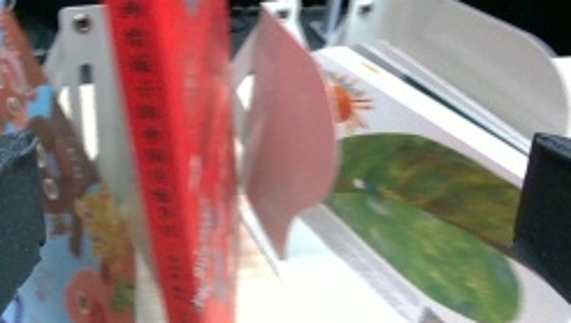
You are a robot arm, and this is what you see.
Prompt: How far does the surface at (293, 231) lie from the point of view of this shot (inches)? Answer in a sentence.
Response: The surface at (293, 231) sits about 14.1 inches away.

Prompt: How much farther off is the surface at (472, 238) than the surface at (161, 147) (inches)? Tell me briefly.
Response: Close to 5.7 inches.

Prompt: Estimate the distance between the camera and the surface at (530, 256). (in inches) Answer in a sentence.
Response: I'd estimate 3.8 inches.

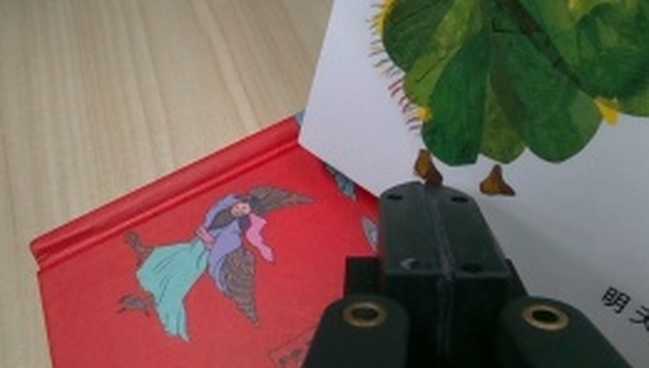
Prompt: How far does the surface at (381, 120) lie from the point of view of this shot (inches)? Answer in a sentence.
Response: The surface at (381, 120) sits about 3.8 inches away.

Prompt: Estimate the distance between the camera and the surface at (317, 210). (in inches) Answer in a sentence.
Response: I'd estimate 4.9 inches.

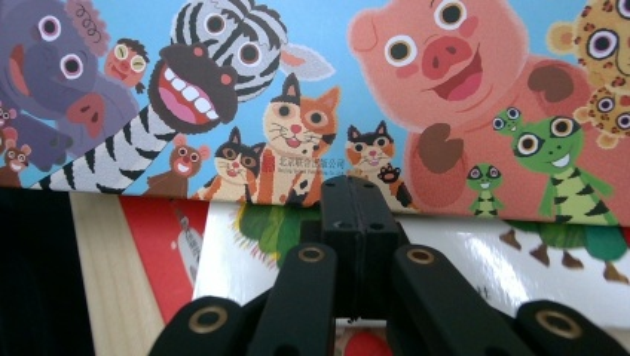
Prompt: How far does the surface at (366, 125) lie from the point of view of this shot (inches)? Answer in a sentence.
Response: The surface at (366, 125) sits about 3.6 inches away.

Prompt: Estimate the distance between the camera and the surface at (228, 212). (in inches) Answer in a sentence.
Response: I'd estimate 4.5 inches.

